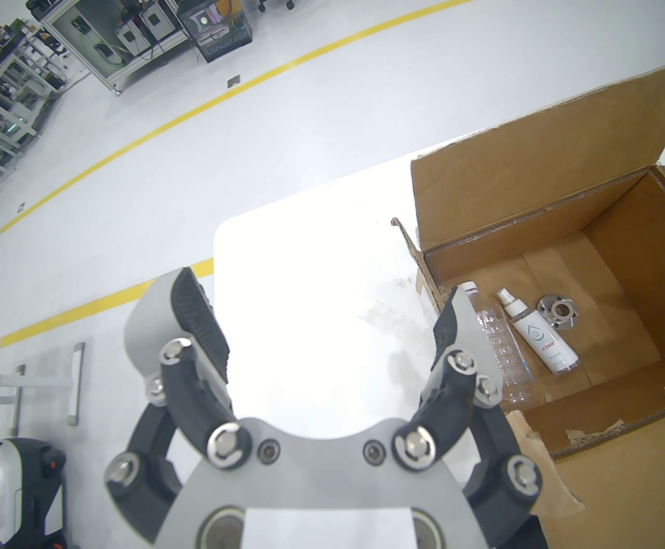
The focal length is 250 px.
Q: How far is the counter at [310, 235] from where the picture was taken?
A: 54.1 cm
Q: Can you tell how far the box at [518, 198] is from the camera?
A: 26.0 cm
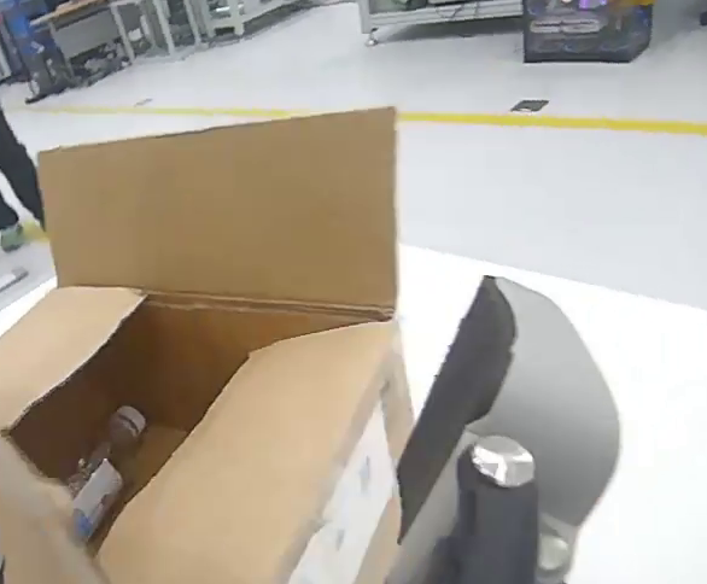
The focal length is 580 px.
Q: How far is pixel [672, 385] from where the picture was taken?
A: 49.5 cm
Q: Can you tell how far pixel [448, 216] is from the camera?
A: 200.5 cm
